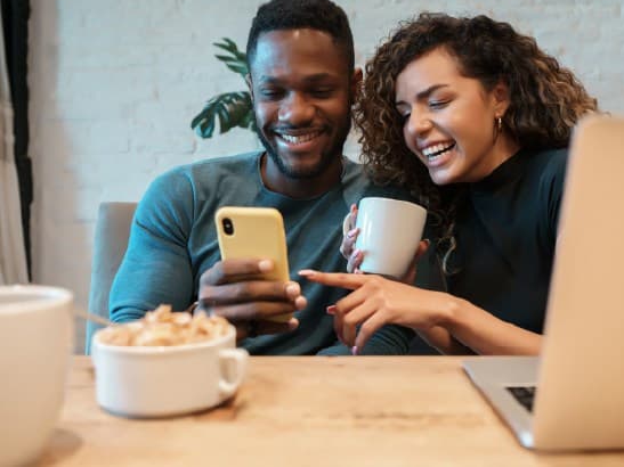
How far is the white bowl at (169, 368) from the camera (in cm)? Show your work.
Edge pixels: (95, 378), (246, 371)
Physical size ≈ 11.7 cm
Apparent size = sqrt((246 - 95)^2 + (378 - 371)^2) = 151 px
Focal length ≈ 600 px
Depth = focal length * physical size / apparent size = 600 * 11.7 / 151 = 46.5 cm
